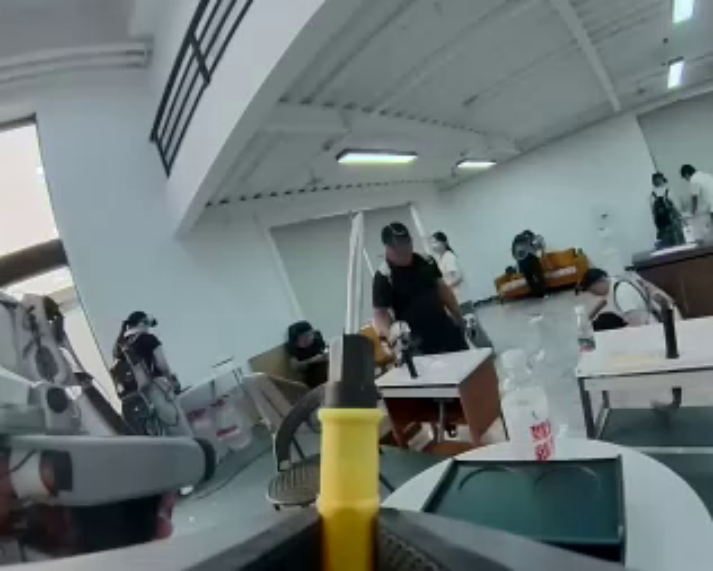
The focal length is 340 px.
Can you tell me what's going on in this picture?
Several people, many wearing dark caps, are standing or working around tables in a large white-walled room, with a black and yellow tool-like object up close in front of the camera.
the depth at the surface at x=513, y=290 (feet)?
17.9
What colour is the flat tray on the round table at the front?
Dark green.
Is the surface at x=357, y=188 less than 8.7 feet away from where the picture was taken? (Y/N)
N
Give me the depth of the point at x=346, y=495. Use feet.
0.3
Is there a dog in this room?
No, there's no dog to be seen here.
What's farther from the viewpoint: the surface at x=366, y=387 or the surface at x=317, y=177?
surface at x=317, y=177
